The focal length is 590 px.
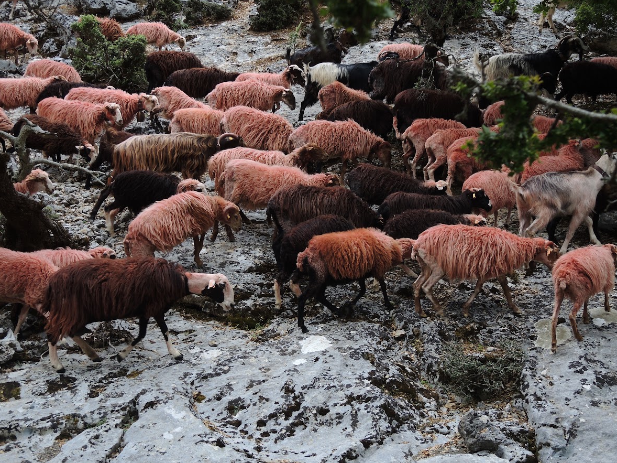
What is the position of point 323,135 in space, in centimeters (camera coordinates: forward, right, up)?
(1025, 26, 169)

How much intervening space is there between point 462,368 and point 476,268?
129 centimetres

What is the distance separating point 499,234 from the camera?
6835mm

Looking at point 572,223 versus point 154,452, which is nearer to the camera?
point 154,452

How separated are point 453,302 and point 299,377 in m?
2.55

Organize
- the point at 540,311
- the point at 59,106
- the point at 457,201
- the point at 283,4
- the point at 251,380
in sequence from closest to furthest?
the point at 251,380
the point at 540,311
the point at 457,201
the point at 59,106
the point at 283,4

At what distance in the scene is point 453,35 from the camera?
16669mm

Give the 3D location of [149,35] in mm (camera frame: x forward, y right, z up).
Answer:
(16705, -4535, 5576)

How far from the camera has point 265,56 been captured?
16.9 meters

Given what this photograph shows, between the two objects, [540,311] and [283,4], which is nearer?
[540,311]

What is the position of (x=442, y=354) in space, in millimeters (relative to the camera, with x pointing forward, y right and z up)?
(6204, 1420, -1300)

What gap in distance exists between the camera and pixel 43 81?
12.5 metres

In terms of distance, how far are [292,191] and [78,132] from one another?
5.03 m

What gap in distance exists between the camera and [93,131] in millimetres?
10978

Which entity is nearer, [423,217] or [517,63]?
[423,217]

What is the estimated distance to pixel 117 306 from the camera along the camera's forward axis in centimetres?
595

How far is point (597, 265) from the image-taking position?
19.9 feet

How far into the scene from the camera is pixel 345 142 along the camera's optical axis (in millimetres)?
10334

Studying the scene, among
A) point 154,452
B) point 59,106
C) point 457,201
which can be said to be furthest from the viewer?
point 59,106

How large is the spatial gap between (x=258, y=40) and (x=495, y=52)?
7016 millimetres

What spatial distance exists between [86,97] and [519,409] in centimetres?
1008

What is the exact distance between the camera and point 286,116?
527 inches

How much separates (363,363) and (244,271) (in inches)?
105
